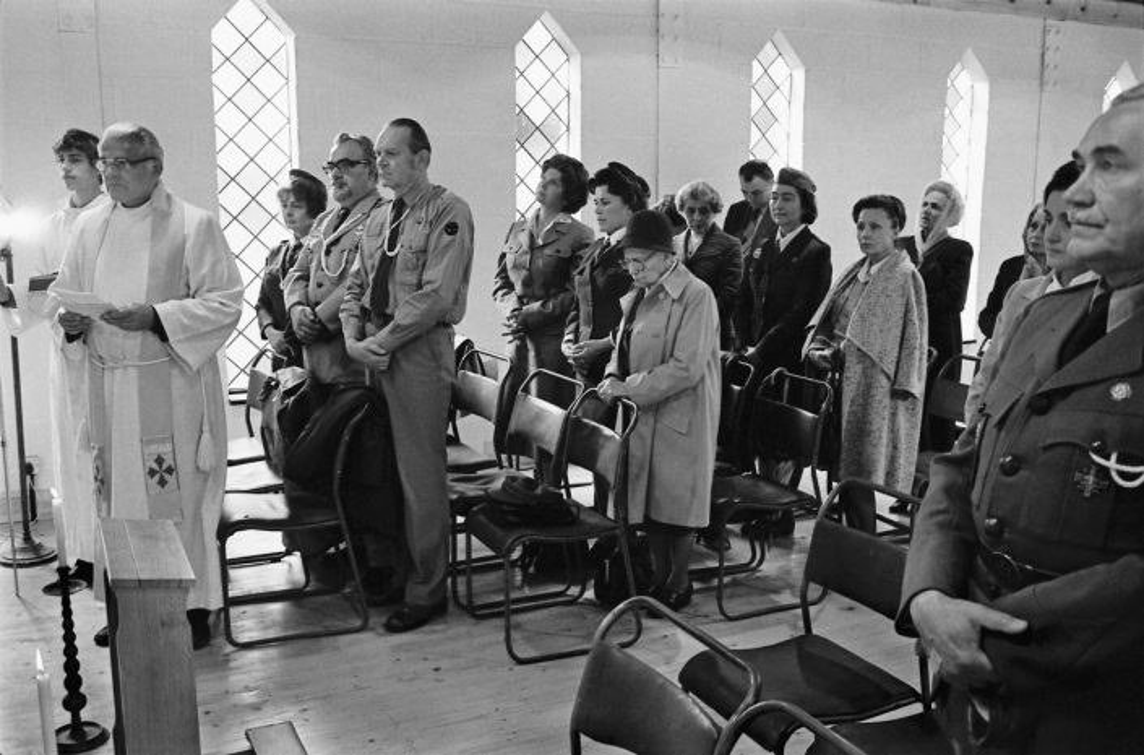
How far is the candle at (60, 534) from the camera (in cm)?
274.0
